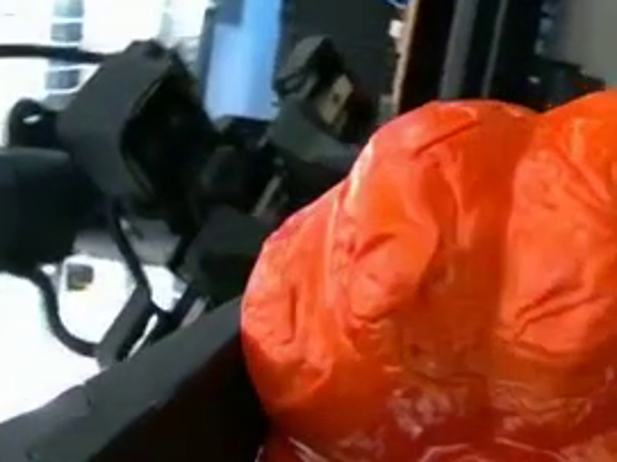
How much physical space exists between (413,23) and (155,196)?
12.819ft

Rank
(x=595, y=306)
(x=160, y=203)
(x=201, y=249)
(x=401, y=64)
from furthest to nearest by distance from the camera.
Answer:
1. (x=401, y=64)
2. (x=160, y=203)
3. (x=201, y=249)
4. (x=595, y=306)

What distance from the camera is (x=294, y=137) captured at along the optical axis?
326 millimetres

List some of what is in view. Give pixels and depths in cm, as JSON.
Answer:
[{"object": "lumpy orange-red toy fruit", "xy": [533, 326], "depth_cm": 7.3}]

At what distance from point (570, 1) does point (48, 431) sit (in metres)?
4.559

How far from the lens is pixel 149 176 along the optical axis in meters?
0.323

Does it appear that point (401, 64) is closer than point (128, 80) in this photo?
No

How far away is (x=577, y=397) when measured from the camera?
73 mm

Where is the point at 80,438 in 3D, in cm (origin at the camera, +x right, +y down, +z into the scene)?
(-1.9, 1.8, 6.8)

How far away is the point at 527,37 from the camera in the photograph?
4.089m

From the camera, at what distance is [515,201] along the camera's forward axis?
7.7 cm

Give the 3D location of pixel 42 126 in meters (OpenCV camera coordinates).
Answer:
(-0.125, -0.051, 0.380)

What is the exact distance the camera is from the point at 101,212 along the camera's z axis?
0.363 metres

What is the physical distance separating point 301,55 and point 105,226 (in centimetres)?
12.1

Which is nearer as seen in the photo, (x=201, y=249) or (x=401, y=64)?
(x=201, y=249)

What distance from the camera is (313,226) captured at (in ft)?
0.304

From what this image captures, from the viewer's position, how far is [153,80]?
312 mm

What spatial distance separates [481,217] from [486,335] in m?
0.012
